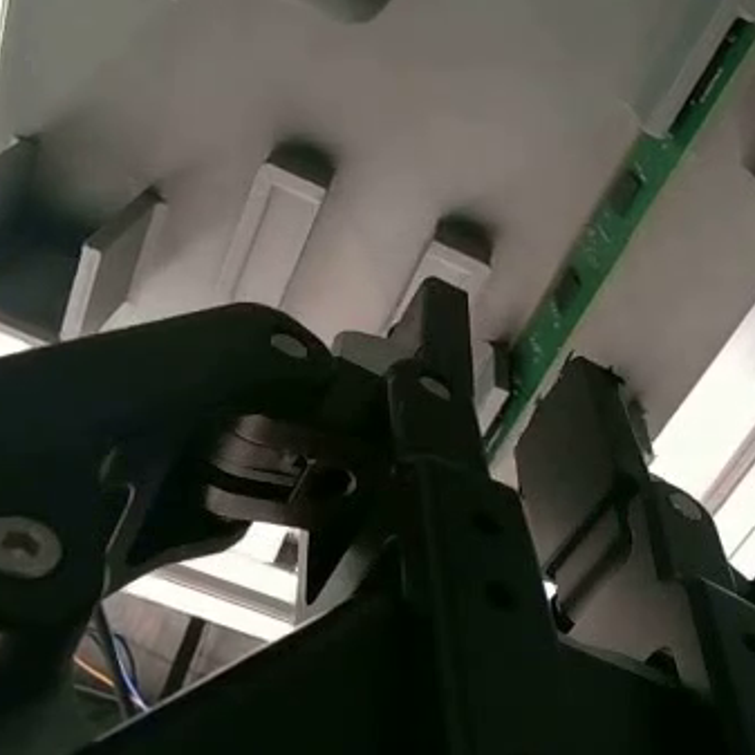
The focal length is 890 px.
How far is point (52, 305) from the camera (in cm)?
22.8
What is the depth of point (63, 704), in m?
0.071
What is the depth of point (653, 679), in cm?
9.2
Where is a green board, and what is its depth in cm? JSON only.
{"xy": [653, 162], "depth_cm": 21.4}
